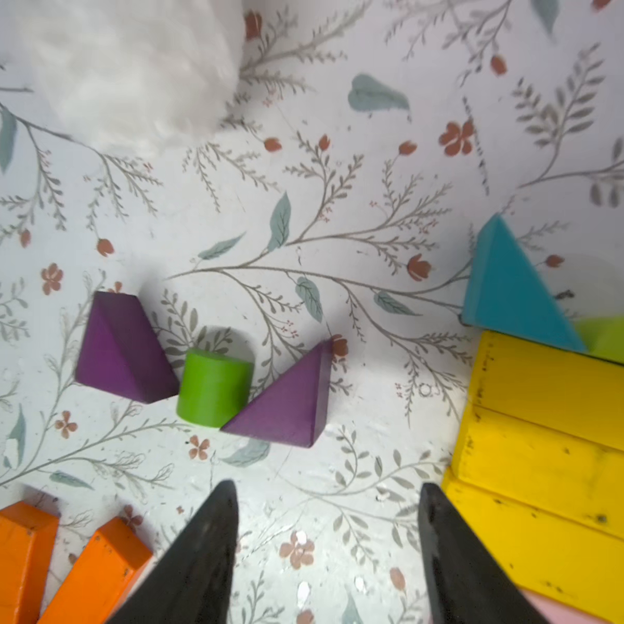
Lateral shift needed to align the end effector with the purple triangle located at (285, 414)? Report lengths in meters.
left 0.019
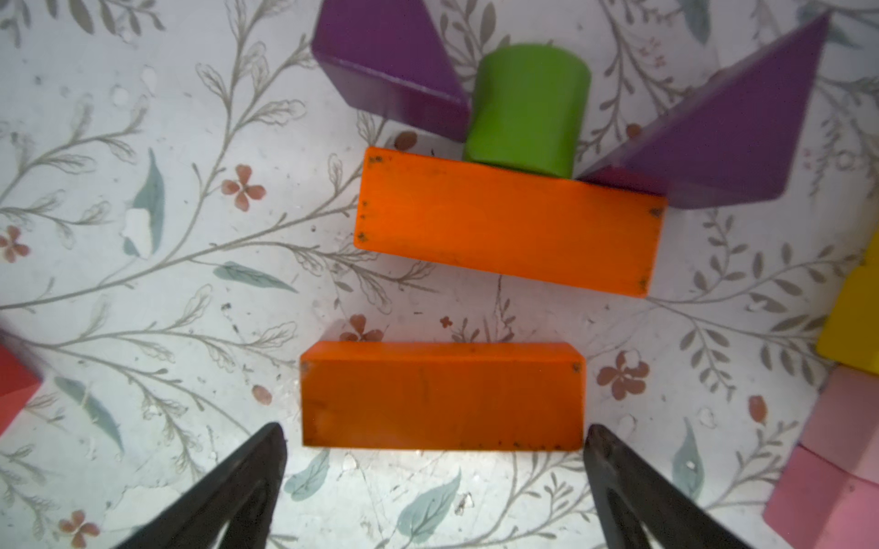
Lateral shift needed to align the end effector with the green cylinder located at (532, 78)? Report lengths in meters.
right 0.026
